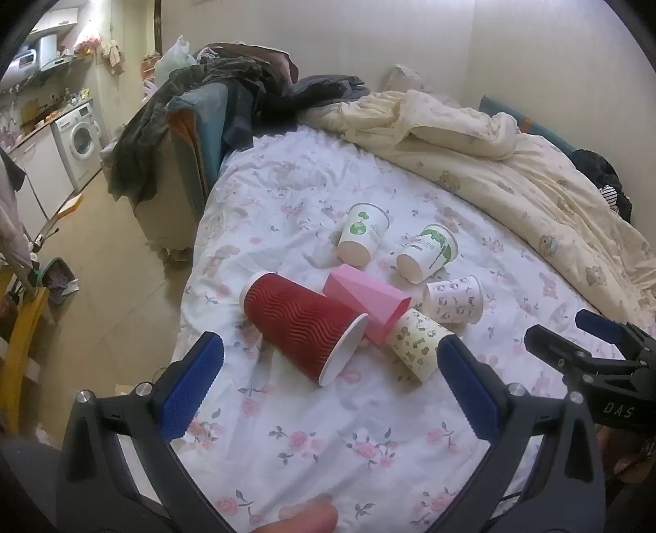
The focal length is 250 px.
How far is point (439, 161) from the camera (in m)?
0.548
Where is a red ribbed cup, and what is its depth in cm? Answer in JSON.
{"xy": [304, 327], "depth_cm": 22.6}
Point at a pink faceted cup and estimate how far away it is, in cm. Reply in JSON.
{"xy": [365, 301], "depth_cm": 27.5}
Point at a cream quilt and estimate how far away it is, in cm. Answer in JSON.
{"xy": [512, 164], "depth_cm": 61.1}
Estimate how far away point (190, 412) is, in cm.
7.3
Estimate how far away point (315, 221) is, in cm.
43.5
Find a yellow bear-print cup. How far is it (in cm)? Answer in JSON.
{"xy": [417, 345], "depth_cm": 24.6}
